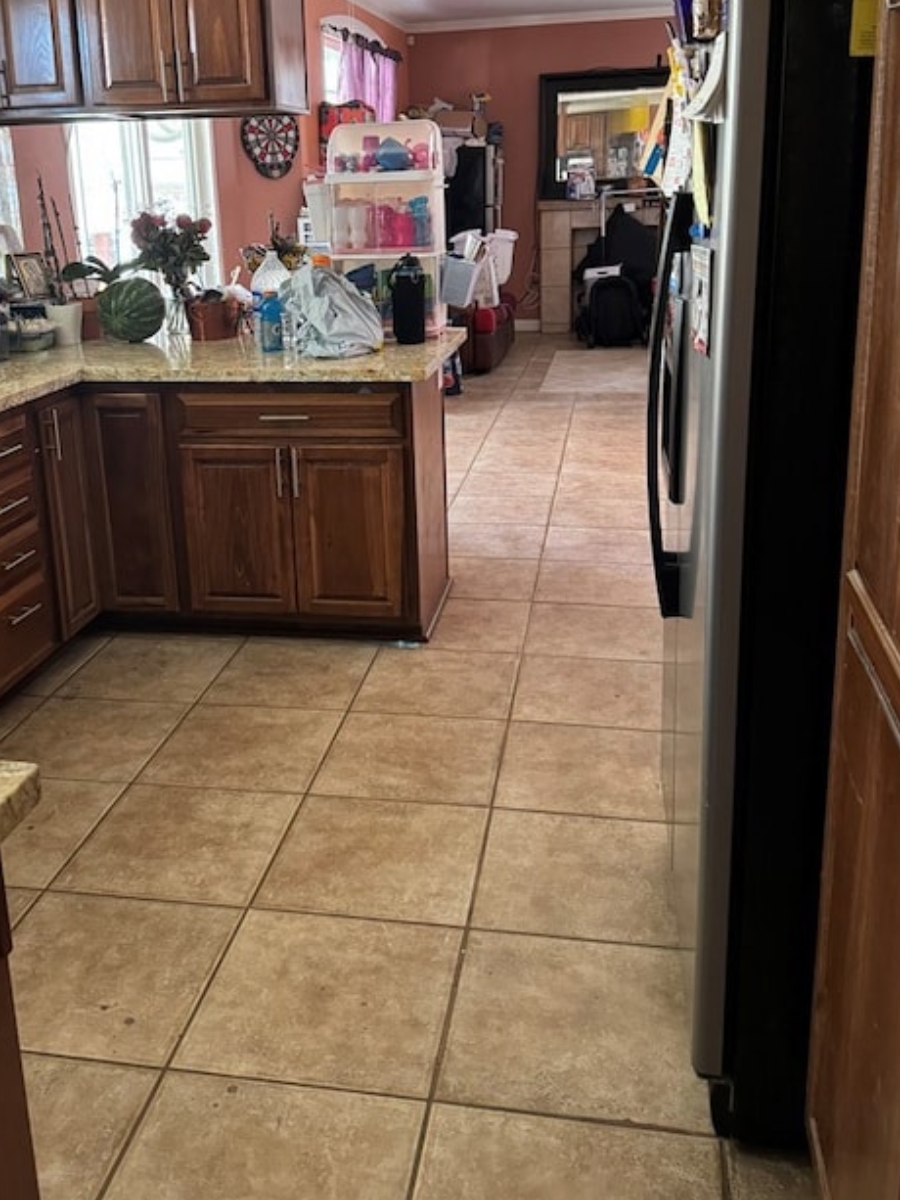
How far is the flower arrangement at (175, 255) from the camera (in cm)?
378.9
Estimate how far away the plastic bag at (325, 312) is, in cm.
339.3
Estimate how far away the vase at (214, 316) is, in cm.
382.6
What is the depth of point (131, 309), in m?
3.705
